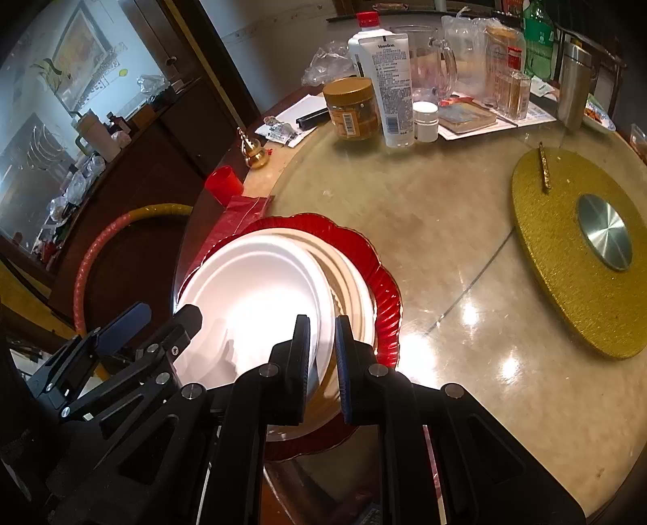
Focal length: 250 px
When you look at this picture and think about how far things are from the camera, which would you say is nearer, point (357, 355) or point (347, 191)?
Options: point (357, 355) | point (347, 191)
point (357, 355)

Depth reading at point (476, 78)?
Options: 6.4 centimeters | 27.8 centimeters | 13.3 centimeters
27.8 centimeters

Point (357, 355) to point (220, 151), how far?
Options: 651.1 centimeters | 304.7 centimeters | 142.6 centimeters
142.6 centimeters

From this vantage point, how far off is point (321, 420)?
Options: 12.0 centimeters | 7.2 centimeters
12.0 centimeters

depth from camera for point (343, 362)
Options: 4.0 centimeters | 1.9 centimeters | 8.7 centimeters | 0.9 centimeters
8.7 centimeters

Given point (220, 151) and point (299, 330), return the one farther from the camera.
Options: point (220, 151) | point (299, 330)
point (220, 151)

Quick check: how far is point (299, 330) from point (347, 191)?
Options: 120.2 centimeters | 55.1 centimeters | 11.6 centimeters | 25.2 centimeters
25.2 centimeters

